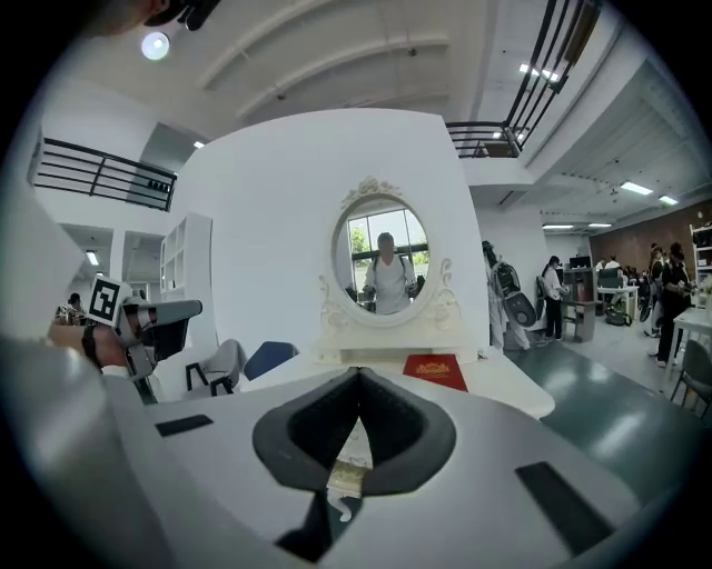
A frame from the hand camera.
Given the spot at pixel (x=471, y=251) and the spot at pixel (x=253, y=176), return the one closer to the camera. spot at pixel (x=471, y=251)
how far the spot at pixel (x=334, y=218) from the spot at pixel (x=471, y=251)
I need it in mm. 673
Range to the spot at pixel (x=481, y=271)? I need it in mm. 638
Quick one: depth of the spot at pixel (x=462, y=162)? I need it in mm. 1912
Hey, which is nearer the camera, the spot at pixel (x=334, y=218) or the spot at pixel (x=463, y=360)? spot at pixel (x=463, y=360)
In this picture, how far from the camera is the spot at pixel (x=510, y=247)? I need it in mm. 2949
